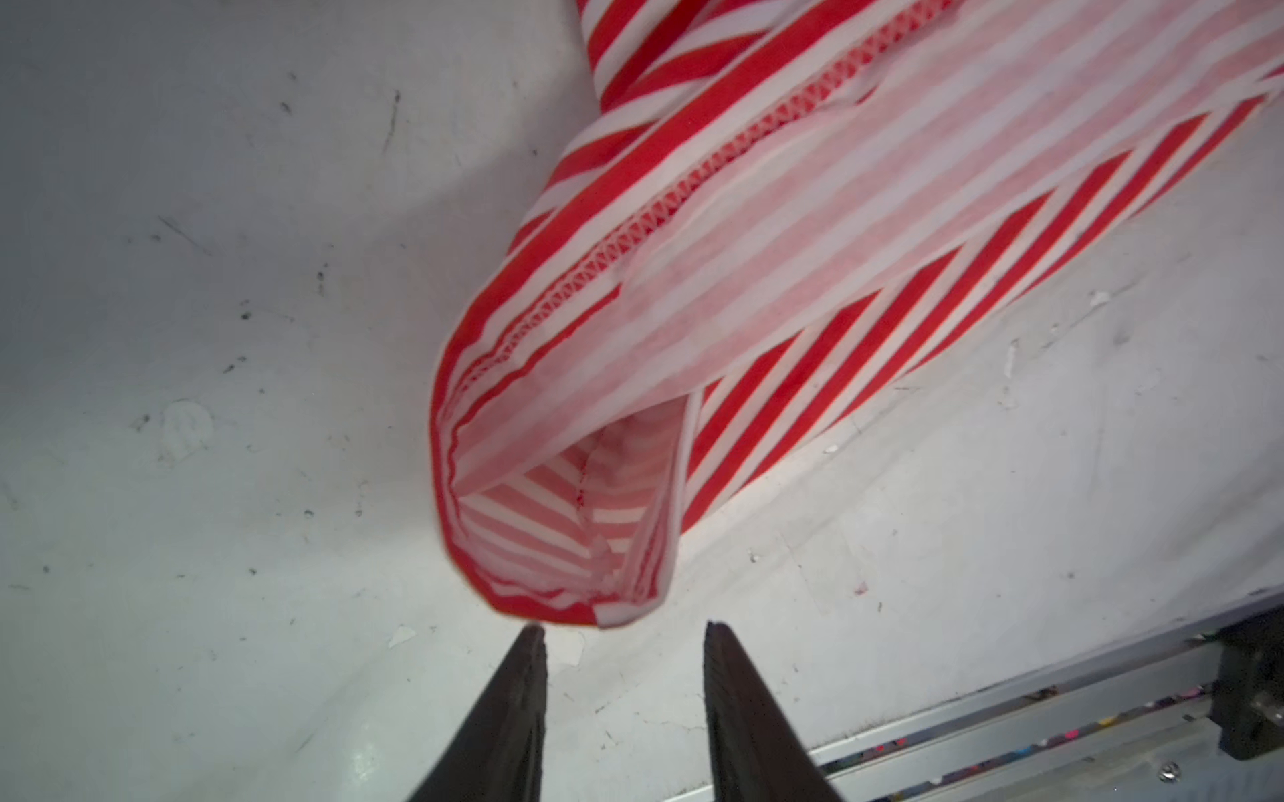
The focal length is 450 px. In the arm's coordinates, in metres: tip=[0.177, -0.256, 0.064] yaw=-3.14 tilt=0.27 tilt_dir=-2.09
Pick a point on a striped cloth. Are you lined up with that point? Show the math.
Striped cloth: at (840, 171)
Spot straight below the gripper: (605, 531)
Offset right in the picture ≈ 0.044 m
Offset up in the picture ≈ 0.091 m
Picture right, in the arm's axes = (cos(yaw), sin(yaw)) = (cos(-3.14), sin(-3.14)) = (-1.000, -0.002)
Picture up, in the arm's axes = (-sin(yaw), cos(yaw)) = (0.002, -1.000)
Move = offset right × picture right + offset up × picture up = 0.044 × (-1.000, -0.002) + 0.091 × (0.002, -1.000) = (-0.044, -0.091) m
Goal = tip + move = (0.177, -0.256) + (-0.044, -0.091) = (0.133, -0.347) m
Length of the move = √((-0.044)² + (-0.091)²) = 0.101 m
Lined up (within 0.02 m)? 0.101 ≥ 0.02, so no
